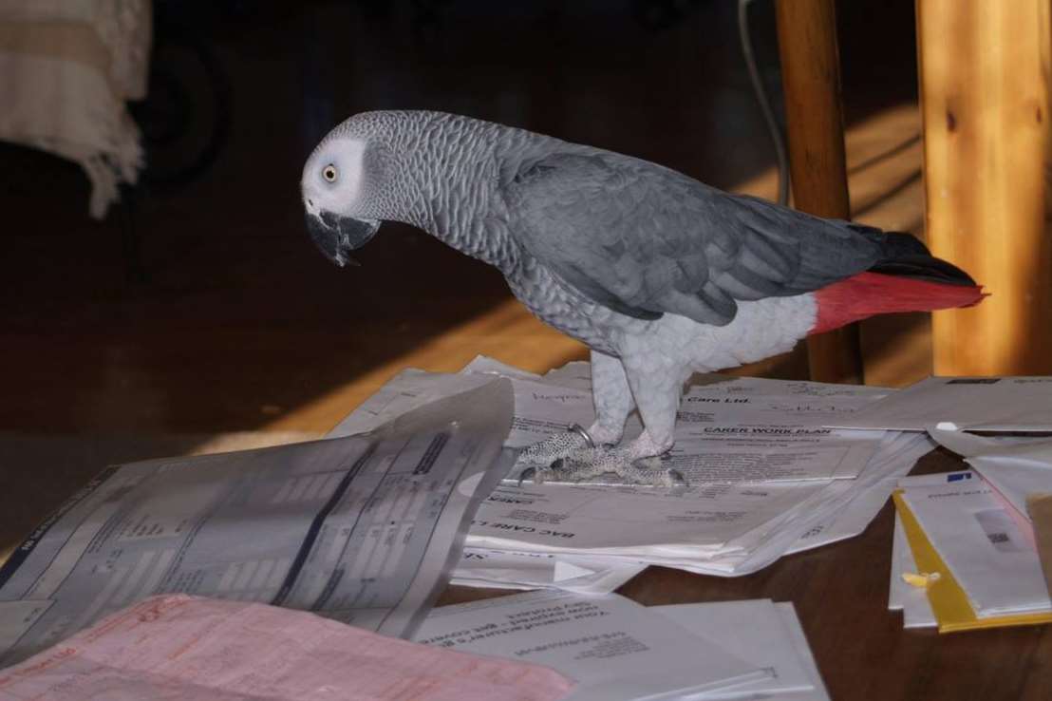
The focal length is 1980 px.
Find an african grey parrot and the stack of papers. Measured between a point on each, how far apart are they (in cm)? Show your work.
African grey parrot: pixel (616, 259), depth ≈ 91.2 cm
Stack of papers: pixel (690, 526), depth ≈ 82.3 cm
Difference in the image plane ≈ 11.8 cm
Depth difference = 91.2 - 82.3 = 8.9 cm
Total distance = sqrt(difference in the image plane^2 + depth difference^2) = sqrt(11.8^2 + 8.9^2) = 14.8 cm
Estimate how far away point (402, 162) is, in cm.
92.5
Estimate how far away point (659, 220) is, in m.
0.912
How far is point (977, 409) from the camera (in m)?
0.888
